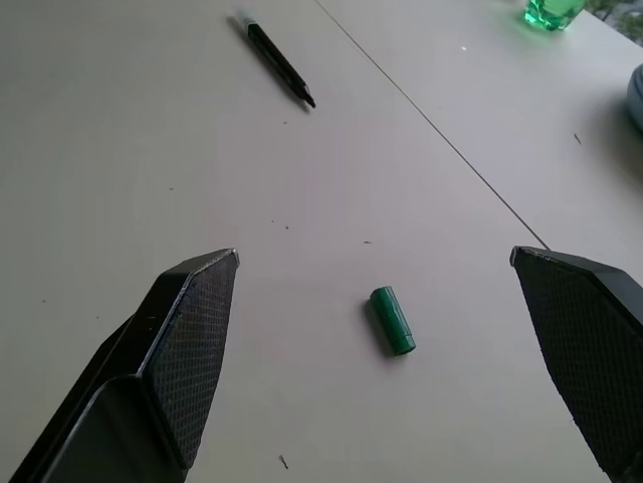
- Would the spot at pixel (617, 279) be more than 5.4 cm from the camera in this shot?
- Yes.
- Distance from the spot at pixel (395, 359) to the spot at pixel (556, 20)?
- ~53.7 cm
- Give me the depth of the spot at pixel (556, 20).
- 50.2 cm.
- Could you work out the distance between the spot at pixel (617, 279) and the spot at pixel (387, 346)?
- My estimate is 12.6 cm.
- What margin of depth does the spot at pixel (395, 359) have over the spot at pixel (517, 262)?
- Roughly 8.3 cm farther from the camera.
